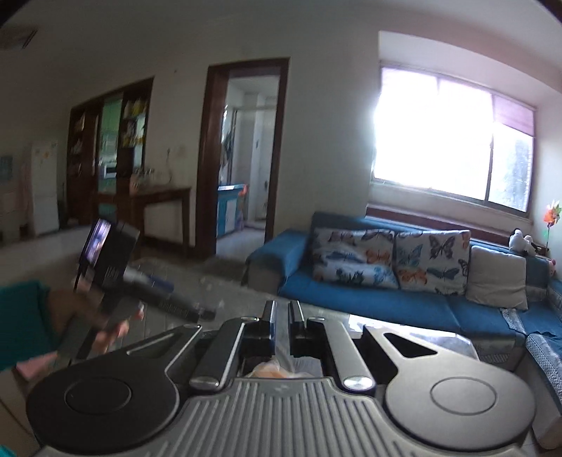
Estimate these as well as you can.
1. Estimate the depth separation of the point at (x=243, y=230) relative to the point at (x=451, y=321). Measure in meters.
2.8 m
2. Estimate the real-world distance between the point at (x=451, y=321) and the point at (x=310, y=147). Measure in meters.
1.7 m
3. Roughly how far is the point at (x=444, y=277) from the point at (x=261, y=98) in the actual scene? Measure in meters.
3.6 m
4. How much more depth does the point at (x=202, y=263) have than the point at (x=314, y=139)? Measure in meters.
0.6 m
